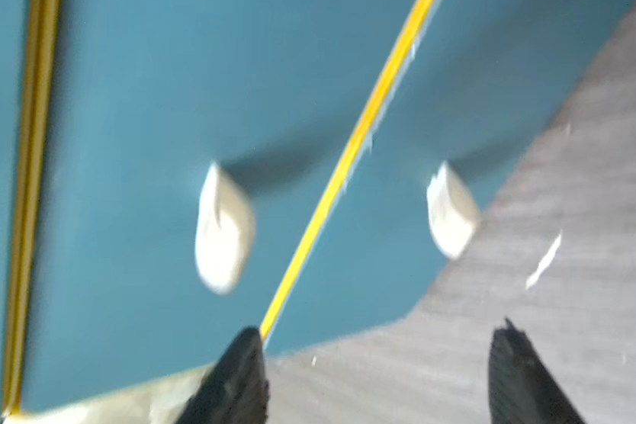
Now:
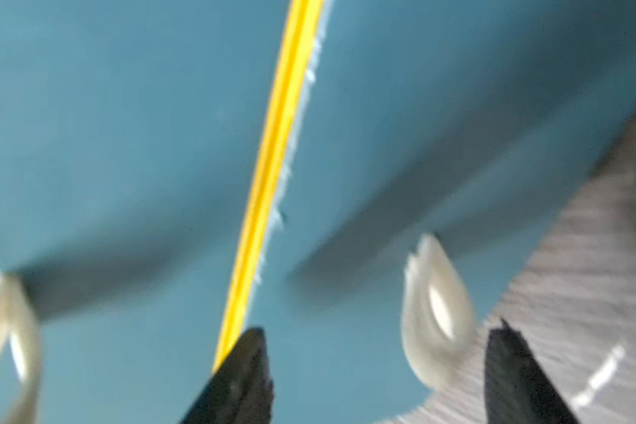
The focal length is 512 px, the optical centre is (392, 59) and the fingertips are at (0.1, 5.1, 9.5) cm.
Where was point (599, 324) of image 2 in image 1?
[544, 228]
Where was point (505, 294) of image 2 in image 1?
[476, 220]
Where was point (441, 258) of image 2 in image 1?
[454, 180]
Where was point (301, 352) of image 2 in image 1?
[337, 266]
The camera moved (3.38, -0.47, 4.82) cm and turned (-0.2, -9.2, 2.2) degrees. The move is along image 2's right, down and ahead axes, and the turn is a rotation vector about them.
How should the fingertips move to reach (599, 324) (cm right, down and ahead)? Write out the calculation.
Same point in image 1: (544, 228)
Lens distortion: small
Without the rotation = (544, 228) rotated by (0.2, 9.2, -2.2) degrees = (646, 229)
Parallax in y = 229 − 324 = -95 px
Pixels from centre = 229 − 59 = 170 px
Depth = (focal length × move down − pixels from centre × move ahead) ÷ parallax = (512 × (-0.47) − 170 × 4.82) ÷ (-95) = (-240.64 − 819.4) ÷ (-95) = -1060.04 ÷ (-95) = 11.2 cm
Right of the camera ≈ 4.6 cm
Down from the camera ≈ 5.4 cm
From the fingertips = (right, down, depth) − fingertips = (4.6, 5.4, 11.2) − (0.1, 5.1, 9.5) = (4.5, 0.3, 1.7) cm
Between the fingers? maybe
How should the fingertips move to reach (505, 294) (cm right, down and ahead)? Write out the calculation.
Same point in image 1: (476, 220)
Lens distortion: small
Without the rotation = (476, 220) rotated by (0.2, 9.2, -2.2) degrees = (570, 220)
Parallax in y = 220 − 294 = -74 px
Pixels from centre = 220 − 59 = 161 px
Depth = (focal length × move down − pixels from centre × move ahead) ÷ parallax = (512 × (-0.47) − 161 × 4.82) ÷ (-74) = (-240.64 − 776.02) ÷ (-74) = -1016.66 ÷ (-74) = 13.7 cm
Right of the camera ≈ 3.1 cm
Down from the camera ≈ 5.9 cm
From the fingertips = (right, down, depth) − fingertips = (3.1, 5.9, 13.7) − (0.1, 5.1, 9.5) = (3.0, 0.8, 4.2) cm
Between the fingers? no
